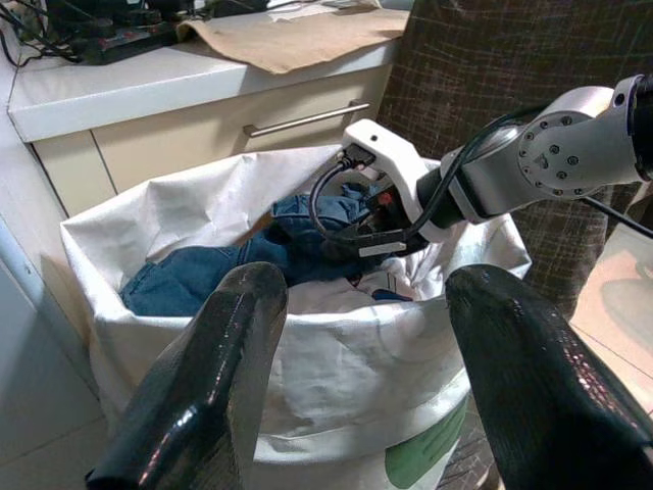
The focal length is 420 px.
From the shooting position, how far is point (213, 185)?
48.0cm

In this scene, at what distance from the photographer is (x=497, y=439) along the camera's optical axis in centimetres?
7.6

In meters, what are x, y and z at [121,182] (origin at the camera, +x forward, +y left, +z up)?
(0.529, 0.265, 0.078)

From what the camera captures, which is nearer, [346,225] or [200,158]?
[346,225]

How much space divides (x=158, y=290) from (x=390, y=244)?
20.6 centimetres

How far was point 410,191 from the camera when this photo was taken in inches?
12.32

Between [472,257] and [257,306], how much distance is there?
323 millimetres

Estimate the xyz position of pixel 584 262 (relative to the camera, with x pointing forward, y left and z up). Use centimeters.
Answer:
(50.4, -30.9, -2.3)

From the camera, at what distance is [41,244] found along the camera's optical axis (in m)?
0.325

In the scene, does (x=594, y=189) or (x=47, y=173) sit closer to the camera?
(x=594, y=189)

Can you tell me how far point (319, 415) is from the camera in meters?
0.275

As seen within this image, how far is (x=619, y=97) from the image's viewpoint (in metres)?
0.226

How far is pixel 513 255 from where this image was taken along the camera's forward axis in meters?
0.342

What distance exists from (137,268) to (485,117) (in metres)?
0.475

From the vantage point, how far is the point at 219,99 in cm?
54.6

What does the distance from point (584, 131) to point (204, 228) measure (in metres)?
0.372

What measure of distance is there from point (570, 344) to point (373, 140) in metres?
0.277

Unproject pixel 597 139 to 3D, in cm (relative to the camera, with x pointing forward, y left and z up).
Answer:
(23.2, -15.0, 5.8)

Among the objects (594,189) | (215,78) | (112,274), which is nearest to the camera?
(594,189)

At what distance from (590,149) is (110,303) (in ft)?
1.002

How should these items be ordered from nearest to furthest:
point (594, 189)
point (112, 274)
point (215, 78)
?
1. point (594, 189)
2. point (112, 274)
3. point (215, 78)

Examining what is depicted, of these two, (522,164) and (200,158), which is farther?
(200,158)

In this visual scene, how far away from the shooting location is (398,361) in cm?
27.1
